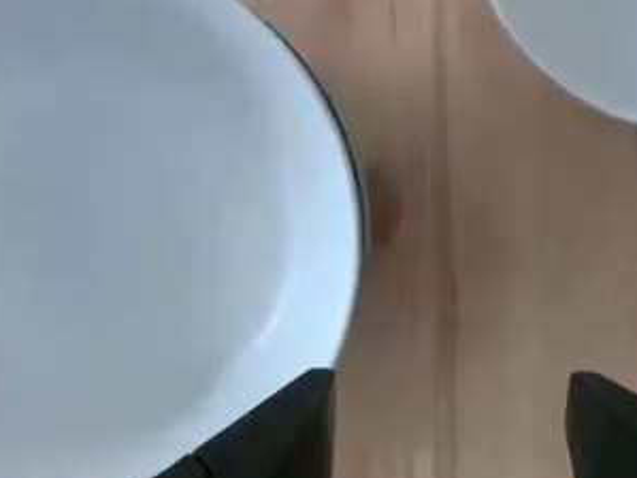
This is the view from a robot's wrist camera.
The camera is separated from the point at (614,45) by 28 centimeters.
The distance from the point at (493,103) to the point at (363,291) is 10 centimeters.
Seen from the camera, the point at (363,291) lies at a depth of 30 centimeters.
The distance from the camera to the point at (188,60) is 20 centimeters.
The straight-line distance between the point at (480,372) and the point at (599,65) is 14 centimeters.
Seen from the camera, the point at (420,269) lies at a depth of 30 centimeters.
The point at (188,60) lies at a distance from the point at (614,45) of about 18 centimeters.
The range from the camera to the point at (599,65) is 27 centimeters.
